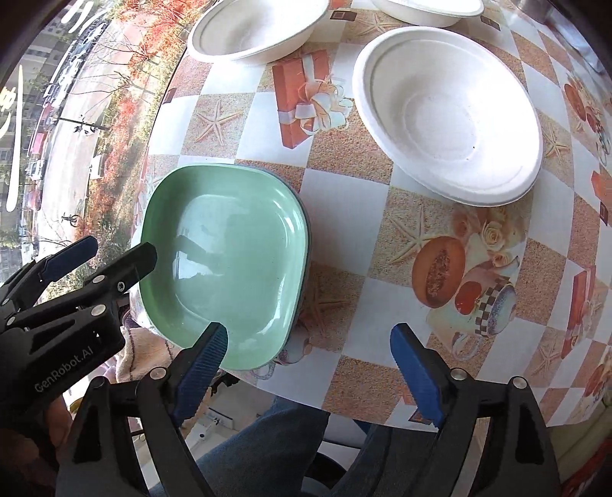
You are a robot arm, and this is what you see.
Depth of the point at (331, 370) from the viewer?
A. 21.4 cm B. 41.1 cm C. 150.8 cm D. 78.7 cm

A

Need depth of the point at (495, 328) from the camera.
A. 6.4 cm B. 16.7 cm C. 10.3 cm

B

Find the distance between the point at (428, 238) and the point at (424, 301).
A. 8.2 cm B. 12.4 cm C. 18.7 cm D. 5.5 cm

D

